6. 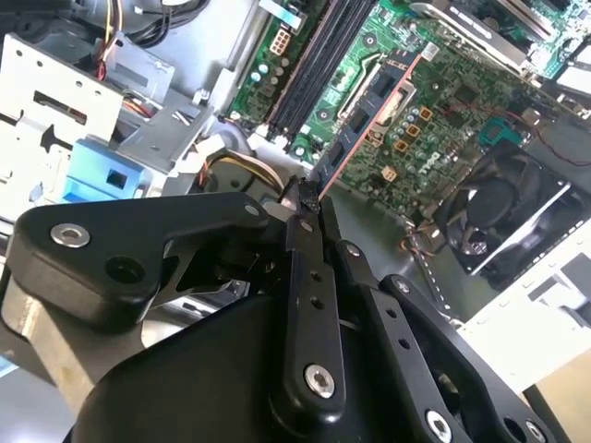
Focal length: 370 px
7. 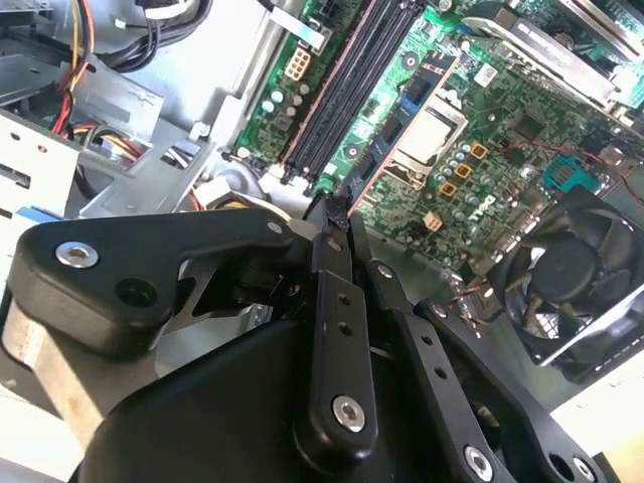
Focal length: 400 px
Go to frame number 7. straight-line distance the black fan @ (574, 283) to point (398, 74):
7 inches
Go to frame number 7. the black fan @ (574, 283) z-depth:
9 inches
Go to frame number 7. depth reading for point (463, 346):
4 inches
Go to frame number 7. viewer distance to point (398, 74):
11 inches
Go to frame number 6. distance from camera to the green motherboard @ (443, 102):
14 inches
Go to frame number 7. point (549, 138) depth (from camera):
12 inches
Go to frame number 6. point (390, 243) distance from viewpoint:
14 inches
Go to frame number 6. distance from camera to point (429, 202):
16 inches
